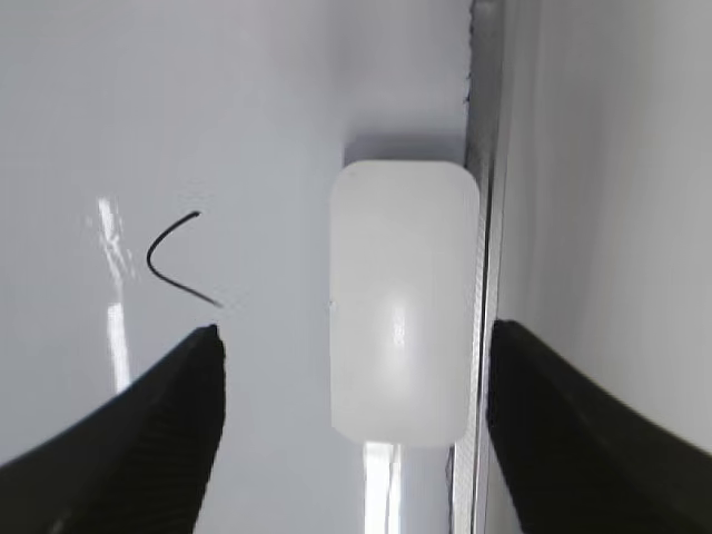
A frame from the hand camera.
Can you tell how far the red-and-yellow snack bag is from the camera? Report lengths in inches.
Red-and-yellow snack bag not found
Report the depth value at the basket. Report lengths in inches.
No basket in this image
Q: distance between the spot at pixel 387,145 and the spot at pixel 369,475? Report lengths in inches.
6.8 in
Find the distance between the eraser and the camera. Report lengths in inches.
10.5 in
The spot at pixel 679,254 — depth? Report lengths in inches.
9.8 in
